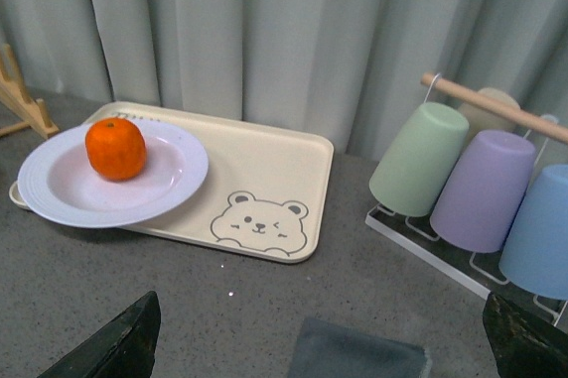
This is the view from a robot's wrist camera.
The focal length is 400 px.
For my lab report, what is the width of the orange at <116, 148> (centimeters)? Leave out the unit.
7.1
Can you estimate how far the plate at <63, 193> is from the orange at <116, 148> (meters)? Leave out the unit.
0.085
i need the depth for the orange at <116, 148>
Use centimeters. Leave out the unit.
47.9
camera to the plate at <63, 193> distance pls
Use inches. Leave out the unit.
18.7
